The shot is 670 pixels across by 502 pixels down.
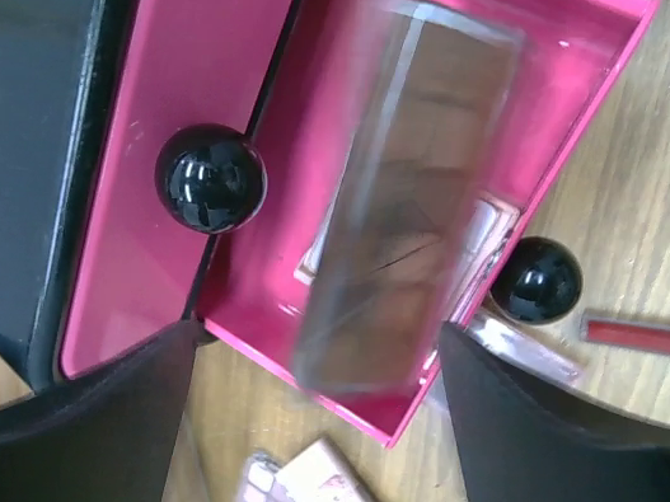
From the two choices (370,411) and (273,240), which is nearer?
(370,411)

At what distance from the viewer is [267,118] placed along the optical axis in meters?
0.213

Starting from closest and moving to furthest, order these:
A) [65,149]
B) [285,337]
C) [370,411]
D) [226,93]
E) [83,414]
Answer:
1. [83,414]
2. [65,149]
3. [226,93]
4. [370,411]
5. [285,337]

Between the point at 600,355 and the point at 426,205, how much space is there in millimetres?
143

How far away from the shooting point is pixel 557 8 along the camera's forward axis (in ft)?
0.491

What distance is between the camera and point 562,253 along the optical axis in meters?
0.162

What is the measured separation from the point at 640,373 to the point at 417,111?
178 mm

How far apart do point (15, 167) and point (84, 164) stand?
0.073ft

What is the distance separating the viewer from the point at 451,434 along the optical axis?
28.8 cm

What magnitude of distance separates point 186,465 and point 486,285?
332 mm

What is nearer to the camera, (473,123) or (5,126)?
(5,126)

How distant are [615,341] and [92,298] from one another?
8.68 inches

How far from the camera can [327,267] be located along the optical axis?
6.53 inches

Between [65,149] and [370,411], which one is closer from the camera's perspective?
[65,149]

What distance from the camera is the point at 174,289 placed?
17.6cm

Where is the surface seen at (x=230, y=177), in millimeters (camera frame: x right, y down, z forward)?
(-27, -19, 132)

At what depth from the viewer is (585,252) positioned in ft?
0.775

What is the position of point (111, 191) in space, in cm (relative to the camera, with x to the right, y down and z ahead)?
(-5.8, -1.5, 12.8)

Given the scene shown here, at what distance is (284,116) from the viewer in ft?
0.693

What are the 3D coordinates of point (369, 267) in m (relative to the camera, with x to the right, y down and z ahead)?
(0.011, 0.006, 0.165)

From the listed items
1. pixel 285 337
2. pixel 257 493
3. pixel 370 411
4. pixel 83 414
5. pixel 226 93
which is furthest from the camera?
pixel 257 493

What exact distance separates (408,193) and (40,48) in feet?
0.346

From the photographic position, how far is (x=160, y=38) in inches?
4.55
